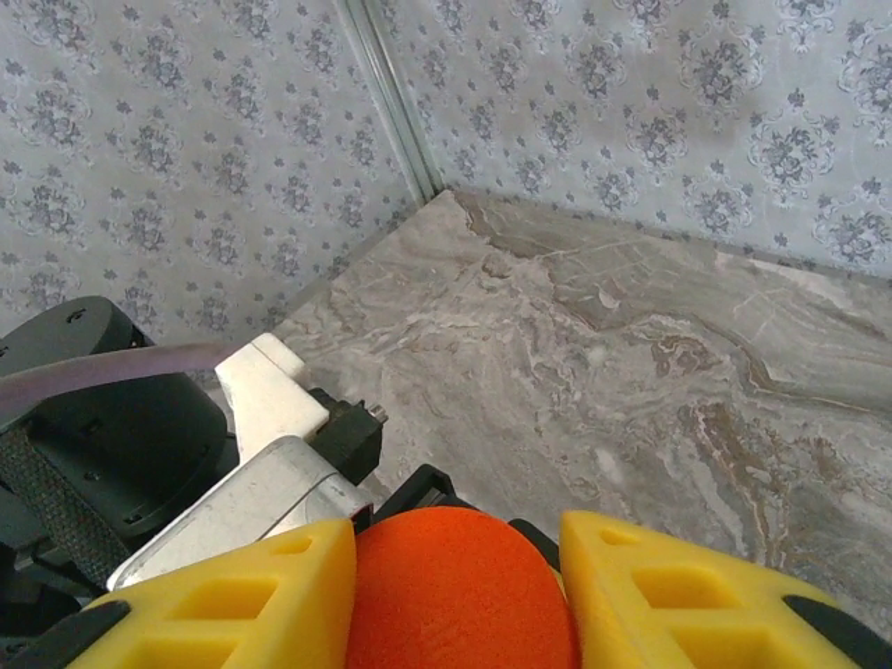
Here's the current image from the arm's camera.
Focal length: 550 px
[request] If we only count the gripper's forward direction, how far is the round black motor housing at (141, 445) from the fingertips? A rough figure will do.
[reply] approximately 0.06 m
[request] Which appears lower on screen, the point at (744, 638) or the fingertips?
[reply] the point at (744, 638)
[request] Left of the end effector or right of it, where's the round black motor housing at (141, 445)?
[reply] left
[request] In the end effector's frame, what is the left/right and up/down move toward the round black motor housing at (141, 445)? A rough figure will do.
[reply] 0.09 m to the left, then 0.03 m down
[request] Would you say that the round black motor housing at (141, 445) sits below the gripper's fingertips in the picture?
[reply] no
